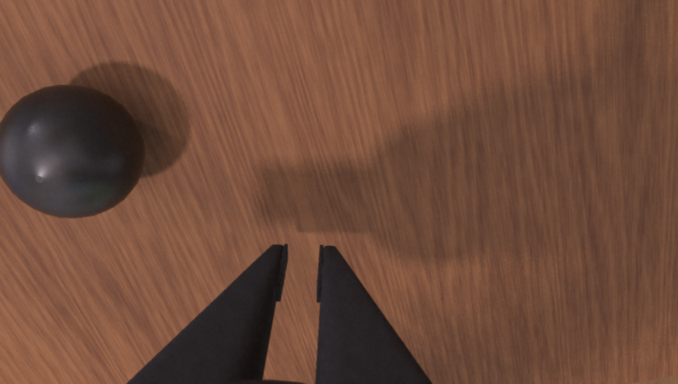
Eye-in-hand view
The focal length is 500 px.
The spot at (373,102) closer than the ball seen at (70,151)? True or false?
false
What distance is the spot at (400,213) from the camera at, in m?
It's about 0.190 meters away.
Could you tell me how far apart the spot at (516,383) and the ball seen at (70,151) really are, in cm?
Around 20.4 centimeters.
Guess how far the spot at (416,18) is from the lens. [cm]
16.0 centimeters from the camera.
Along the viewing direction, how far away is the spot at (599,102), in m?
I'd estimate 0.173 meters.
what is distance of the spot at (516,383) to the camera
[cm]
That's 22.9 centimeters.
